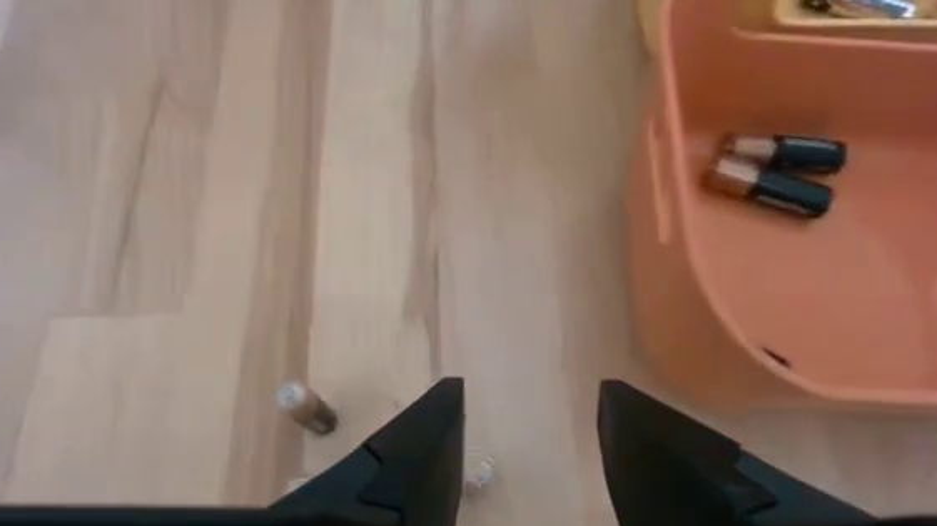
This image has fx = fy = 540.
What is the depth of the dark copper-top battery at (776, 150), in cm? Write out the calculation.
Real size: about 4.9 cm
Edge pixels: (722, 145), (845, 158)
Size in pixels = sqrt((845 - 722)^2 + (158 - 145)^2) = 124 px
Distance = focal length * real size / size in pixels = 540 * 4.9 / 124 = 21.3 cm
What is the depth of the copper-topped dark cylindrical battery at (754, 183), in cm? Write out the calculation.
Real size: about 4.8 cm
Edge pixels: (709, 169), (828, 206)
Size in pixels = sqrt((828 - 709)^2 + (206 - 169)^2) = 125 px
Distance = focal length * real size / size in pixels = 540 * 4.8 / 125 = 20.7 cm
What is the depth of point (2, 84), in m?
0.222
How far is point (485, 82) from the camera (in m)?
0.239
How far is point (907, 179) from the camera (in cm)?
23.0
